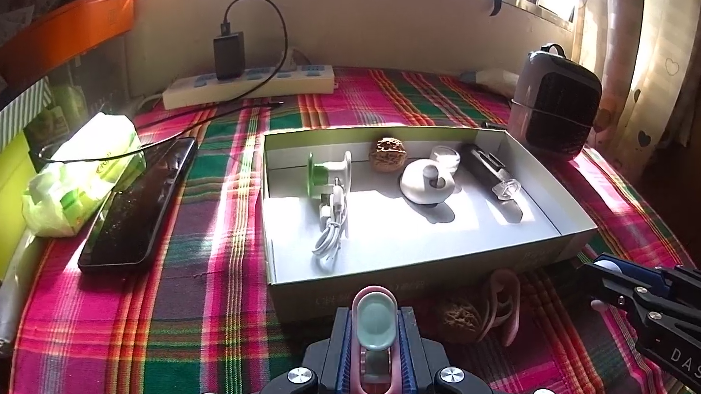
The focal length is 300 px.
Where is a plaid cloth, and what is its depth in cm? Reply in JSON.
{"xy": [176, 323], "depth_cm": 14.3}
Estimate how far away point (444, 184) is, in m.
0.226
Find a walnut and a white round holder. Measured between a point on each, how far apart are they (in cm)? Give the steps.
Walnut: pixel (388, 153), depth: about 24.0 cm
White round holder: pixel (425, 185), depth: about 22.7 cm
Offset across the image: about 4.0 cm
Depth offset = 24.0 - 22.7 = 1.3 cm
Total distance = sqrt(offset across the image^2 + depth offset^2) = sqrt(4.0^2 + 1.3^2) = 4.2 cm
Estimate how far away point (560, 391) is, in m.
0.139
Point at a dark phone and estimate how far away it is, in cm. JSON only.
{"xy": [137, 205], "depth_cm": 18.7}
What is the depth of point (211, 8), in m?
0.338
